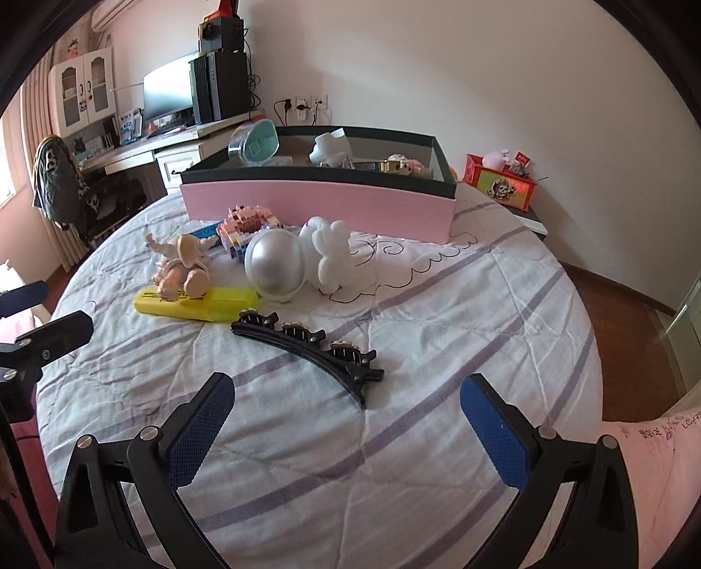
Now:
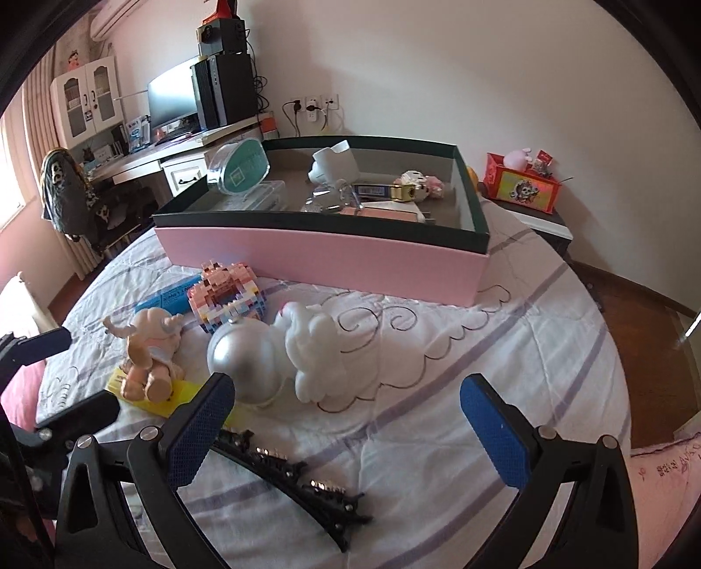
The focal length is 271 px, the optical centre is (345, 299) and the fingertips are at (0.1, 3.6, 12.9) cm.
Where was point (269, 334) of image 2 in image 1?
[297, 239]
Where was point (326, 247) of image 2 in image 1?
[332, 195]
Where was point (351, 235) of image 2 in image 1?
[352, 184]
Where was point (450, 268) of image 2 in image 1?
[426, 212]
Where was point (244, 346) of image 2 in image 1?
[278, 244]
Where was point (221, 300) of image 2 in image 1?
[247, 231]
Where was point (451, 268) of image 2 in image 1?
[427, 212]
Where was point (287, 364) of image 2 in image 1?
[310, 261]
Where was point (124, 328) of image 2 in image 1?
[163, 245]
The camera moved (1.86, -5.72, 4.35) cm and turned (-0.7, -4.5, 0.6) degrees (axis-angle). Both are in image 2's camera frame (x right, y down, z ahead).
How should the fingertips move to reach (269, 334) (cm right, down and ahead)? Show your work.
Match in image 1: (297, 239)
Lens distortion: small
With the camera's turn undone = (297, 239) rotated by (0.7, 4.5, -0.6) degrees = (318, 237)
Shift in y = 237 - 334 = -97 px
Pixels from centre = 237 - 299 = -62 px
Depth = (focal length * move down - pixels from centre * move ahead) / shift = (271 * (-5.72) - (-62) * 4.35) / (-97) = (-1550.12 - (-269.7)) / (-97) = -1280.42 / (-97) = 13.2 cm
Right of the camera = (x - centre x) * depth / focal length = (269 - 345) * 13.2 / 271 = -3.7 cm
Down from the camera = (y - centre y) * depth / focal length = (334 - 299) * 13.2 / 271 = 1.7 cm
From the fingertips = (right, down, depth) - fingertips = (-3.7, 1.7, 13.2) - (0.1, 3.6, 12.9) = (-3.8, -1.9, 0.3) cm
Between the fingers? maybe
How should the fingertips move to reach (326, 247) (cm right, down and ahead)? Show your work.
Match in image 1: (332, 195)
Lens distortion: too large to triangulate
Depth ≈ 16.9 cm
Right of the camera = (x - centre x) * depth / focal length = (326 - 345) * 16.9 / 271 = -1.2 cm
Down from the camera = (y - centre y) * depth / focal length = (247 - 299) * 16.9 / 271 = -3.2 cm
From the fingertips = (right, down, depth) - fingertips = (-1.2, -3.2, 16.9) - (0.1, 3.6, 12.9) = (-1.3, -6.8, 4.0) cm
Between the fingers? no
